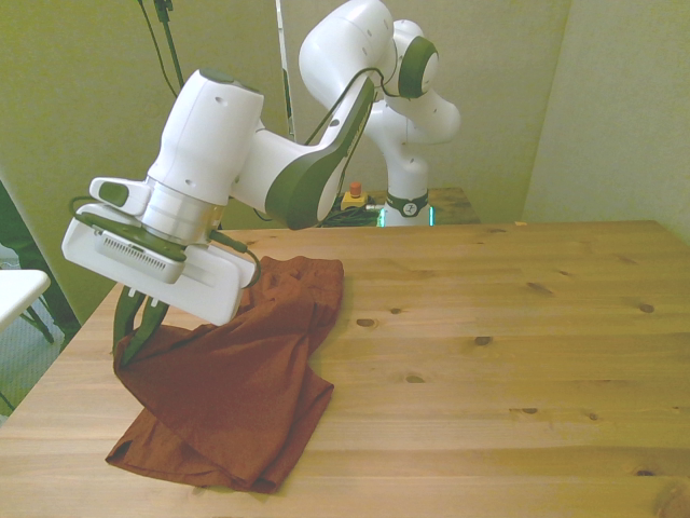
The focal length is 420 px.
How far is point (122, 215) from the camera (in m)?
0.452
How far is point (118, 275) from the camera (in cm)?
47.4
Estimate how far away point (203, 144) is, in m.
0.422
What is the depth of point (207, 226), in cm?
46.3
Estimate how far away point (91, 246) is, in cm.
46.9
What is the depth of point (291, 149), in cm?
50.9
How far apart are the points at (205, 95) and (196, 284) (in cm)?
20.0
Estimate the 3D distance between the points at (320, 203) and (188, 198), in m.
0.149
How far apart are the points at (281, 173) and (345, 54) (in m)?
0.223
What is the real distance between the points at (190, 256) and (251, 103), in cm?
17.8
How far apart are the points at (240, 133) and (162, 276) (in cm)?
18.2
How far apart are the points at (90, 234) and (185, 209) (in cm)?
12.3
